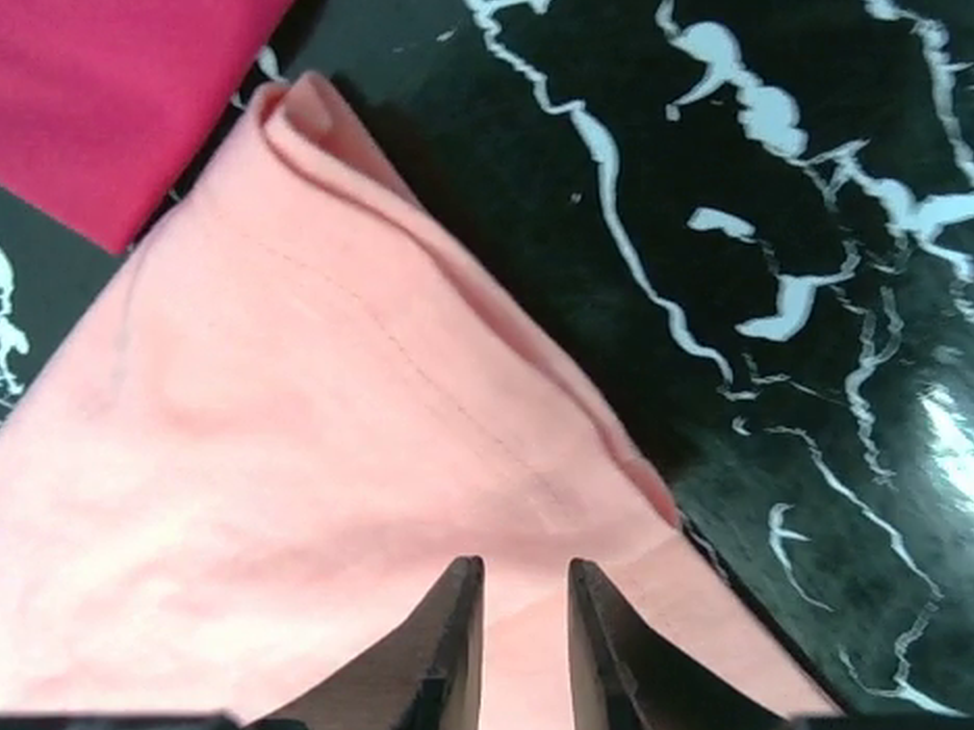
### Please find the distance between the fabric near 300,410 and the gripper's fingertips. Give it in centimeters.
About 8.1 centimeters from the fabric near 300,410.

